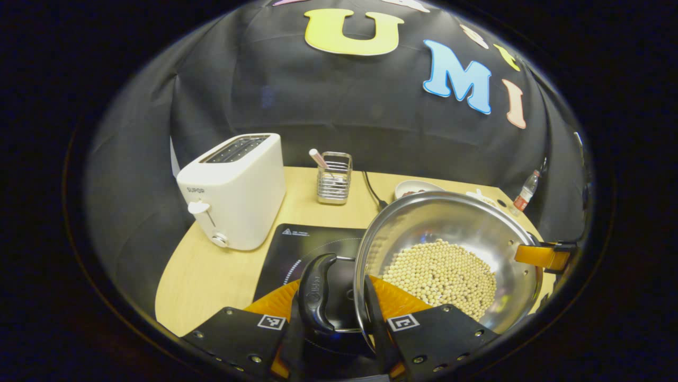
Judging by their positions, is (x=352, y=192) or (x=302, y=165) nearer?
(x=352, y=192)

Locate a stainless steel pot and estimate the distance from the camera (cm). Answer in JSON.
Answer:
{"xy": [450, 249], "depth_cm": 21.2}

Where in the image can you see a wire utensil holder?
(333, 178)

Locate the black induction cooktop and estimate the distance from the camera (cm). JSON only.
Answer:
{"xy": [302, 252], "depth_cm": 22.9}

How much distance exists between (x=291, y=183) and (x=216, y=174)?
0.314 meters

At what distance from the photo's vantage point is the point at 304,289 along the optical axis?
0.099 metres

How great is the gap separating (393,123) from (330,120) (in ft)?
0.711

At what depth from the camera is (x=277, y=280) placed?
189 mm

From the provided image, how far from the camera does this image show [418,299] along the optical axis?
83mm

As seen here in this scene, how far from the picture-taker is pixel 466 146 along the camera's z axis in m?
0.556

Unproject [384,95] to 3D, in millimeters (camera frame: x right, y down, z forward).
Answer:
(148, -369, 451)

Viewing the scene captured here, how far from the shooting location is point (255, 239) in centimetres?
26.2

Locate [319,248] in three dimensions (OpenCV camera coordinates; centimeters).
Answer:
(-2.9, 8.9, 23.5)

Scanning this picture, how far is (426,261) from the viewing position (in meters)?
0.197

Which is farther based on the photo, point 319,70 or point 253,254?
point 319,70

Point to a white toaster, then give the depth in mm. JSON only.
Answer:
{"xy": [235, 188], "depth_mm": 193}

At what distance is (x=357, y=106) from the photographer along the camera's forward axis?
47.8 cm

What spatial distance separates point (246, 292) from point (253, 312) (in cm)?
19.2

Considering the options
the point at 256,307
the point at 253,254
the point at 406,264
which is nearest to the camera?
the point at 256,307

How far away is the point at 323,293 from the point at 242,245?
0.734 ft

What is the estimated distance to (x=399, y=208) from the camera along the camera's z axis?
19.4 centimetres
